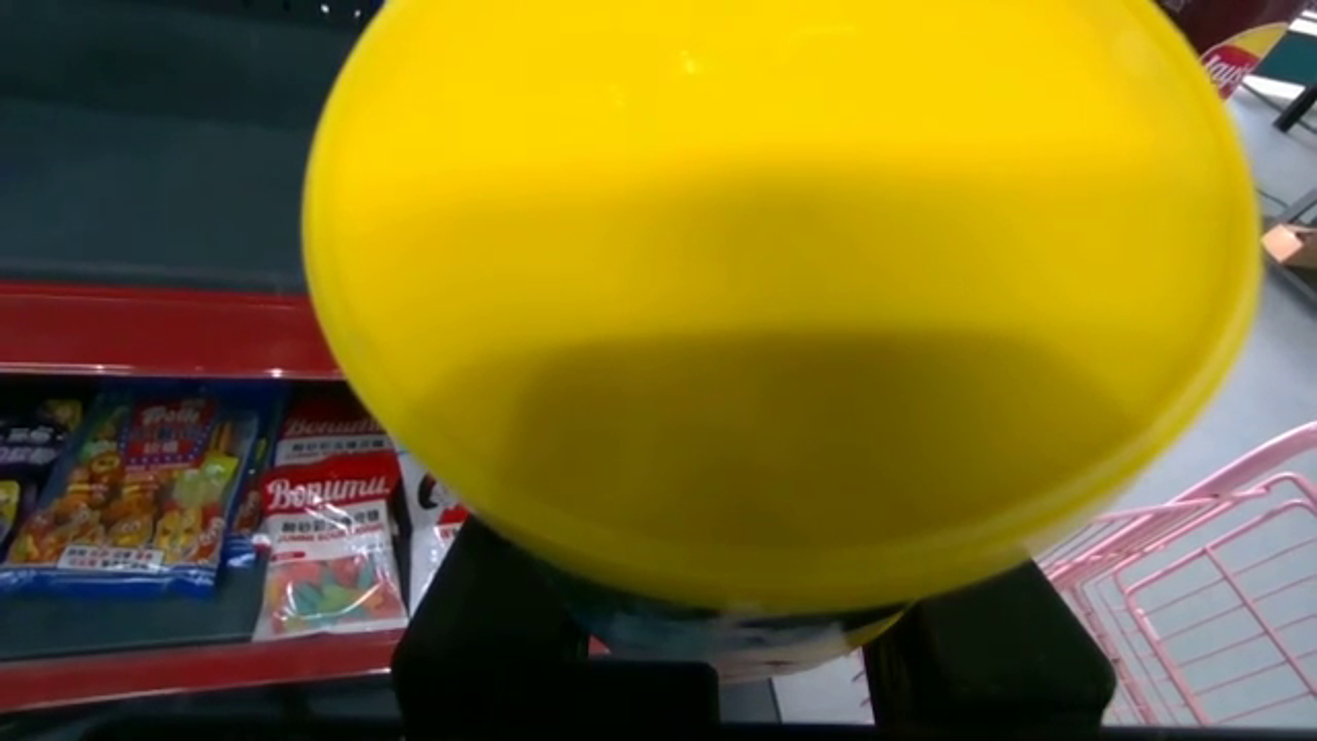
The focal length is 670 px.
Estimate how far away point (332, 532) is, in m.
0.639
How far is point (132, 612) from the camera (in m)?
0.582
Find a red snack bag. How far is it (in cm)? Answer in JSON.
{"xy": [332, 577], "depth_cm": 62.2}
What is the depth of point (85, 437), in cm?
64.0
